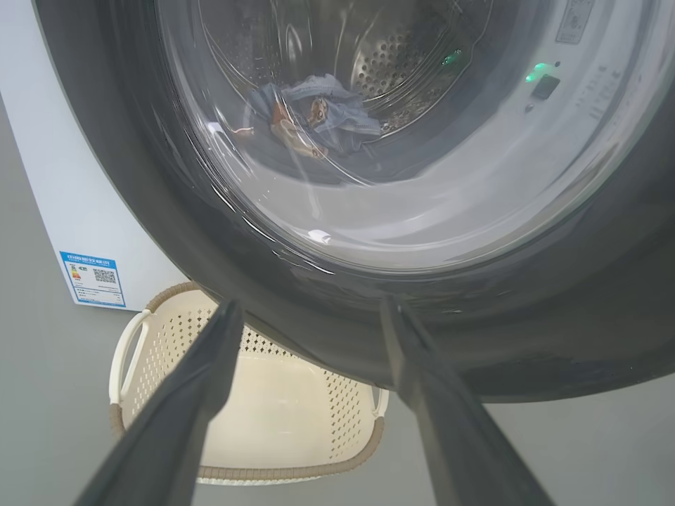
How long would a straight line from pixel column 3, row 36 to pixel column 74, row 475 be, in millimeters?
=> Roughly 418 mm.
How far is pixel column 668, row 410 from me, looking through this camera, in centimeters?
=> I'd estimate 67.0 cm.
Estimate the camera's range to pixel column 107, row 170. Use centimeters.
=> 28.0 cm or so.
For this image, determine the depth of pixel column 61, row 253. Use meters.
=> Roughly 0.380 m.
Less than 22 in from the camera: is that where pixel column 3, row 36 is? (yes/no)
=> Yes
